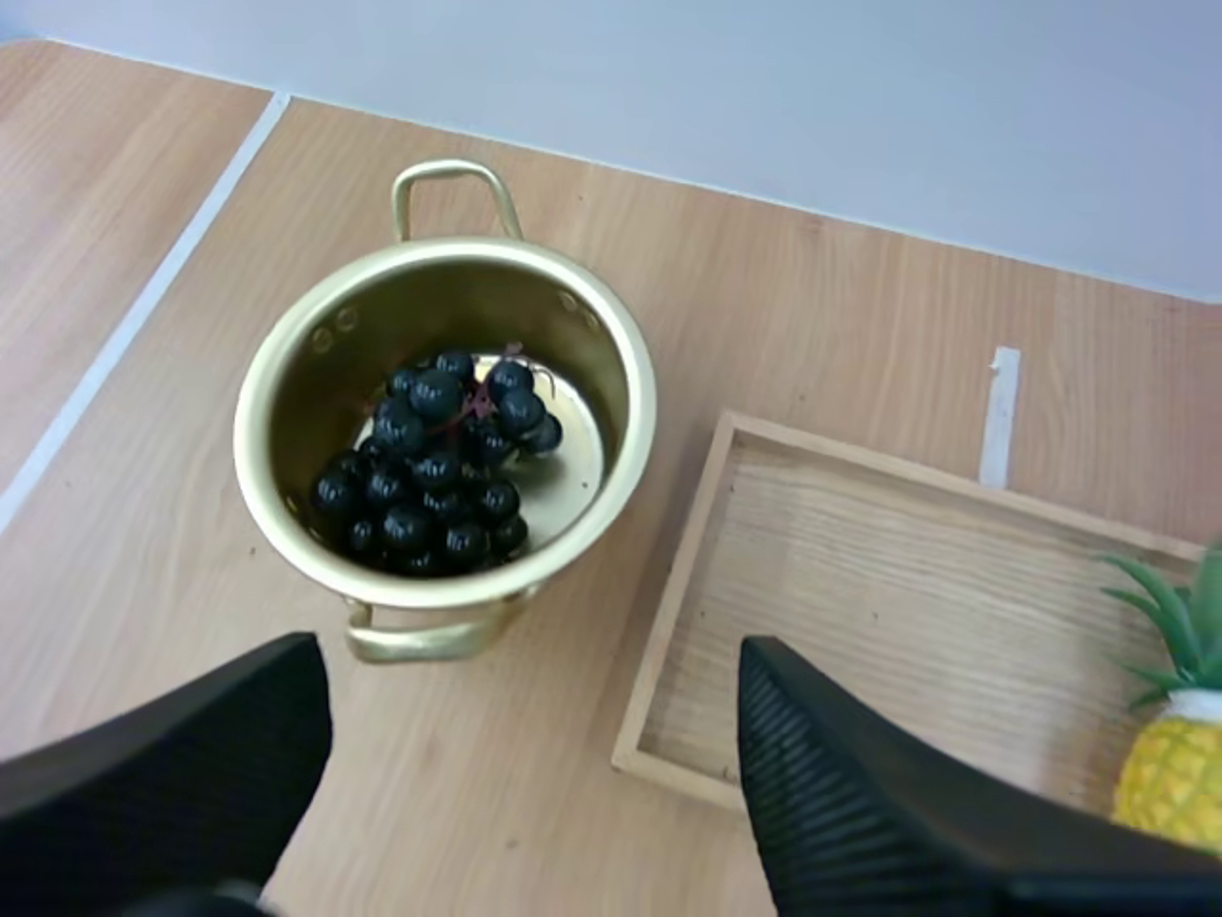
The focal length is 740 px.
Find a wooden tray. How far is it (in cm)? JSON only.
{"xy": [944, 593], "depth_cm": 31.6}
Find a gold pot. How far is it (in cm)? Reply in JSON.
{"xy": [409, 300], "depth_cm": 33.6}
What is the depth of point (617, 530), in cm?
34.2
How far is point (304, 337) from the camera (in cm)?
31.1
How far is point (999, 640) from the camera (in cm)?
30.8
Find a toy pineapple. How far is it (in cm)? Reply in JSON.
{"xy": [1169, 791], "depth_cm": 24.2}
